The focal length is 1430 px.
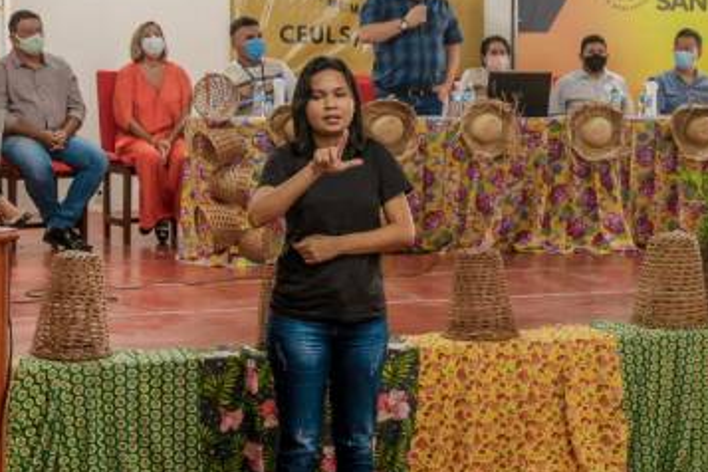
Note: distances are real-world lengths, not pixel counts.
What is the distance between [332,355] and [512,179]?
425cm

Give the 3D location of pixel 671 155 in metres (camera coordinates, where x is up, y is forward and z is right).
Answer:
(0.45, 7.92, 1.78)

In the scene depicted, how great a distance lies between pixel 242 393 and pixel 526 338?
88 cm

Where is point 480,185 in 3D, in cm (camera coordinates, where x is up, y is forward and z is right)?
(27, 753, 67)

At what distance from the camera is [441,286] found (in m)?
6.10

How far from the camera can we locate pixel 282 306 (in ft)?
11.3

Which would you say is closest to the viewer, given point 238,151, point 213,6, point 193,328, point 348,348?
point 348,348

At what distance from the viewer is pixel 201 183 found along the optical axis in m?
7.03

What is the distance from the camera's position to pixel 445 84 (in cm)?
781

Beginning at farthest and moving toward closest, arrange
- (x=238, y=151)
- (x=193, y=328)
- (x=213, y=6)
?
(x=213, y=6) > (x=238, y=151) > (x=193, y=328)

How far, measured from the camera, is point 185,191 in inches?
279

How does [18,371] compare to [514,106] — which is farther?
[514,106]

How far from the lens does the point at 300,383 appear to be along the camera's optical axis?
342 cm

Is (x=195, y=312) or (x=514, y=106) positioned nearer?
(x=195, y=312)

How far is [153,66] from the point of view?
27.7 ft

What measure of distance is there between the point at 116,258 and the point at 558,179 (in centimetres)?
238

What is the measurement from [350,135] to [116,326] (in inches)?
71.4

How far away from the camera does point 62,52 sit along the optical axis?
417 inches

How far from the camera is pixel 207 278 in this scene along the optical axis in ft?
21.0

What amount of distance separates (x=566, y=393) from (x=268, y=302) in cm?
98

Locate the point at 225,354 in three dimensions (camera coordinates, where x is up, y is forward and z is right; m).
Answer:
(-0.32, 4.01, -0.36)

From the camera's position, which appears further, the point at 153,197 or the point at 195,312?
the point at 153,197

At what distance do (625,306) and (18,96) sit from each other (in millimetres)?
3469
